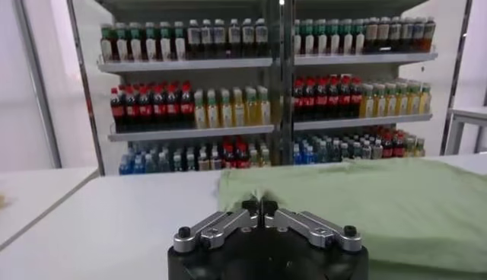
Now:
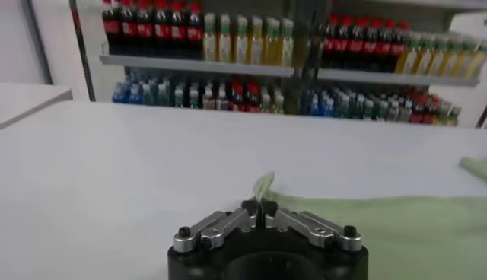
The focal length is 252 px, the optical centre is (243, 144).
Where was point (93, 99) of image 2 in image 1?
[103, 173]
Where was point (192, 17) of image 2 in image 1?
[184, 95]
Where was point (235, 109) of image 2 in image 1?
[228, 166]
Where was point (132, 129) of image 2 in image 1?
[150, 191]
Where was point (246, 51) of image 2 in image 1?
[231, 116]
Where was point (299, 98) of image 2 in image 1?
[283, 149]
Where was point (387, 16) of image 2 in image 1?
[345, 72]
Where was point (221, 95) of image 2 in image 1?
[214, 155]
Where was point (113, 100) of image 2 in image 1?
[120, 172]
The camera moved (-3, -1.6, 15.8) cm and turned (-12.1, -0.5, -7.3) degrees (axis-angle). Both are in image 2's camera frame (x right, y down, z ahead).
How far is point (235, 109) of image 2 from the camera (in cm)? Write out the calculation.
Match in image 1: (228, 166)
Lens distortion: small
With the camera's turn undone = (228, 166) rotated by (12.1, 0.5, 7.3) degrees = (231, 111)
Parallax in x = 231 - 235 = -4 px, too small to triangulate
Depth ≈ 126.4 cm
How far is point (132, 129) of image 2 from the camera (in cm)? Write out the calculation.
Match in image 1: (150, 191)
Lens distortion: small
With the camera's turn undone = (150, 191) rotated by (12.1, 0.5, 7.3) degrees = (152, 126)
Parallax in x = 152 - 132 = 20 px
Pixels from centre = 152 - 243 = -91 px
Depth = (focal length · move right - pixels from centre · move ahead) / parallax = (252 · (-3) - (-91) · 15.8) / 20 = (-756 - (-1437.8)) / 20 = 681.8 / 20 = 34.1 cm
